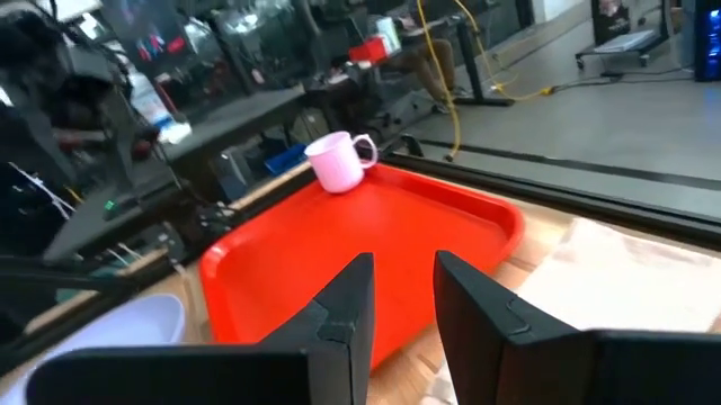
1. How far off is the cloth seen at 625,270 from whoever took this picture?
~0.31 m
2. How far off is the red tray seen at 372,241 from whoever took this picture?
~0.50 m
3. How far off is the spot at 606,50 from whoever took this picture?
~2.74 m
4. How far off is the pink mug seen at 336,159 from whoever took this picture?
~0.64 m
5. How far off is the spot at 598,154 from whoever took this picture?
~1.96 m
